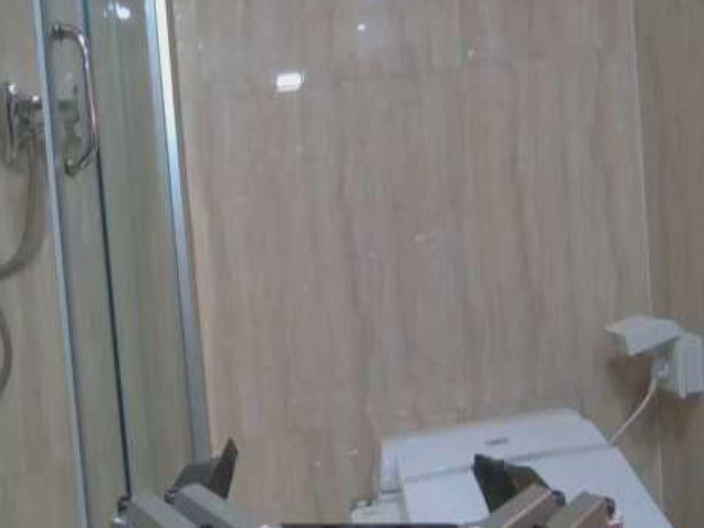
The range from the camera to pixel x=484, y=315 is 44.9 inches.
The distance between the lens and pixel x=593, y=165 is 45.7 inches.
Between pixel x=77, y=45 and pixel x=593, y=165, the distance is 45.6 inches.
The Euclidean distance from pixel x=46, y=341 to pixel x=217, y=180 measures 18.4 inches.
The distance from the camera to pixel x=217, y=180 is 44.5 inches.
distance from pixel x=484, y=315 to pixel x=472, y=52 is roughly 17.7 inches
